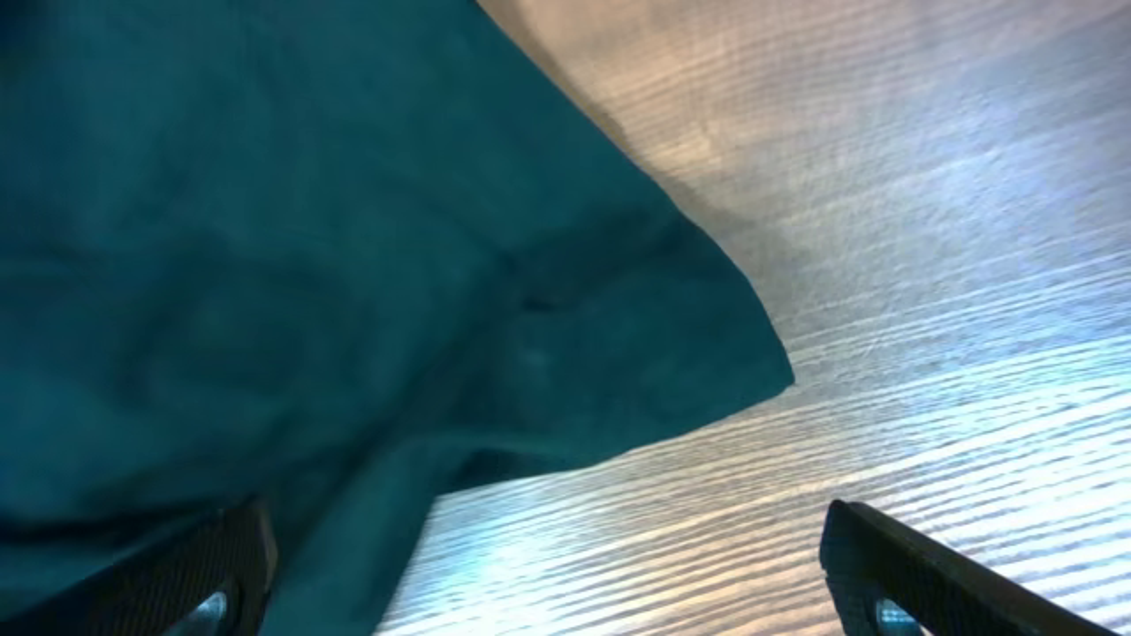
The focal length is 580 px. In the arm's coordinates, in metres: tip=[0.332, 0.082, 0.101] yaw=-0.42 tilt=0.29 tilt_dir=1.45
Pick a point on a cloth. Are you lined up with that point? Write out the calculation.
Cloth: pixel (366, 301)
Where the gripper would land: (589, 364)
Error right in the picture ≈ -0.083 m
Error up in the picture ≈ 0.022 m
Picture right, in the arm's axes = (cos(yaw), sin(yaw)) = (cos(-0.42), sin(-0.42)) = (0.913, -0.408)
Picture up, in the arm's axes = (-sin(yaw), cos(yaw)) = (0.408, 0.913)
Move = error right × picture right + error up × picture up = -0.083 × (0.913, -0.408) + 0.022 × (0.408, 0.913) = (-0.067, 0.054) m
New position = tip + move = (0.332, 0.082) + (-0.067, 0.054) = (0.265, 0.136) m
Length of the move = √((-0.067)² + 0.054²) = 0.086 m
Lined up (within 0.02 m)? 0.086 ≥ 0.02, so no
